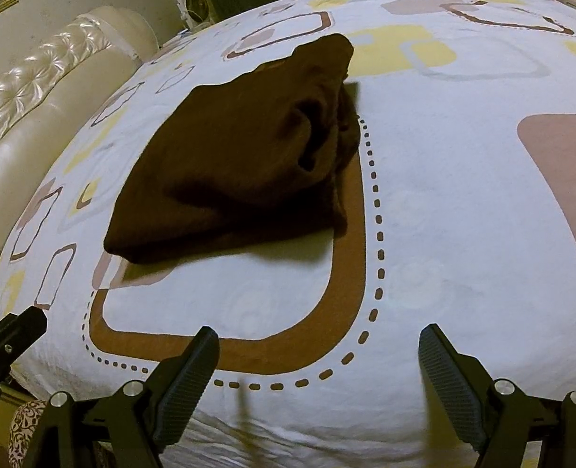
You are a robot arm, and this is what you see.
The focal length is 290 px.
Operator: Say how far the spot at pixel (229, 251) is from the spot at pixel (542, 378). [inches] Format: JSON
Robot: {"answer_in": 7.7}
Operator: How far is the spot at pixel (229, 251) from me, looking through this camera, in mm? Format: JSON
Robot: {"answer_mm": 194}
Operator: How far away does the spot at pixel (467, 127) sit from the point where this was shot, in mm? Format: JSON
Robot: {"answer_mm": 185}
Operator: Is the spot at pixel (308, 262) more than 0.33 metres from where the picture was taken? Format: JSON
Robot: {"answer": false}
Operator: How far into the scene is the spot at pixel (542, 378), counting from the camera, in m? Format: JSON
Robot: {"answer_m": 0.080}
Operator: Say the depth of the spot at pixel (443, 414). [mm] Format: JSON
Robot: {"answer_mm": 93}
